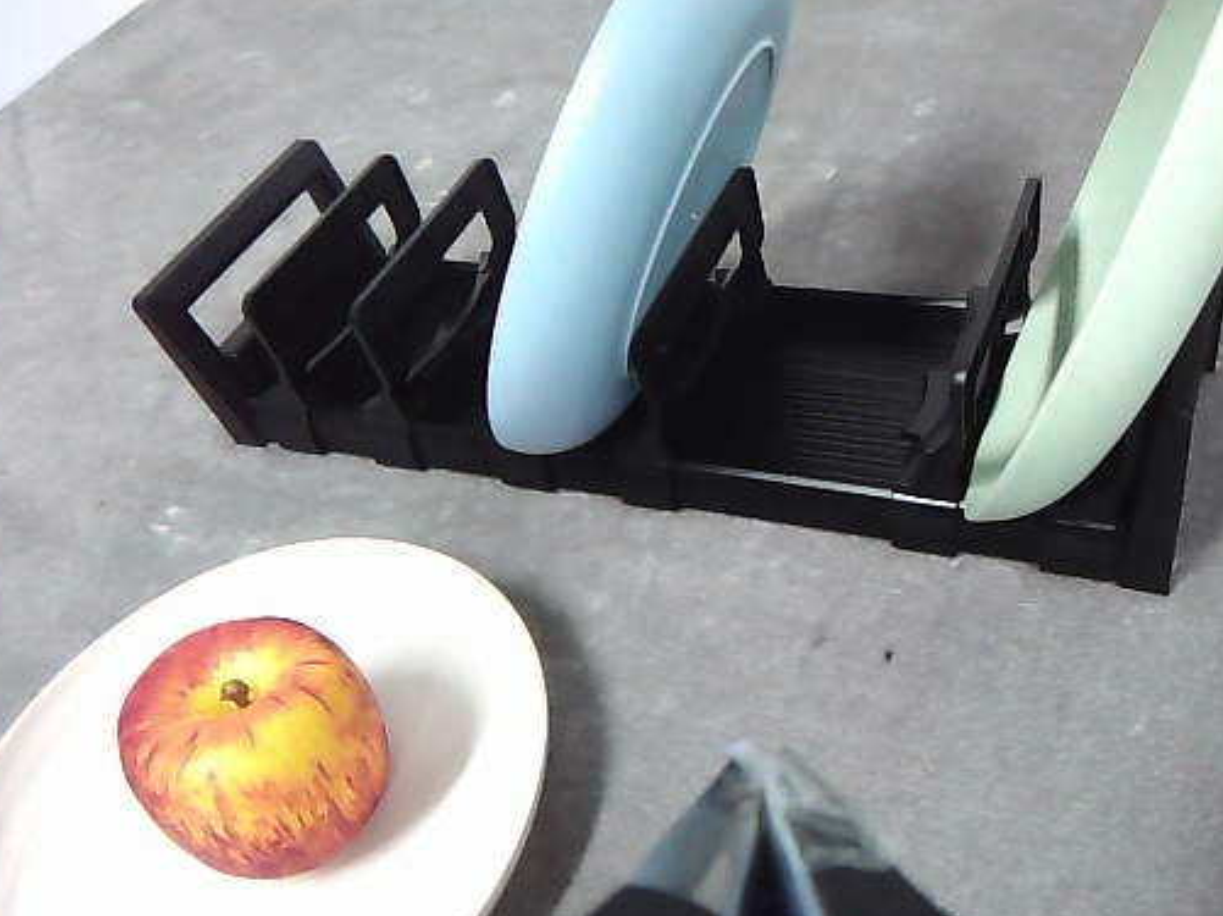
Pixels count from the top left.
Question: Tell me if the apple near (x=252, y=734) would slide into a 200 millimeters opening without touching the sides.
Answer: Yes.

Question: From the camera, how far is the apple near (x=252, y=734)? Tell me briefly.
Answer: Approximately 308 millimeters.

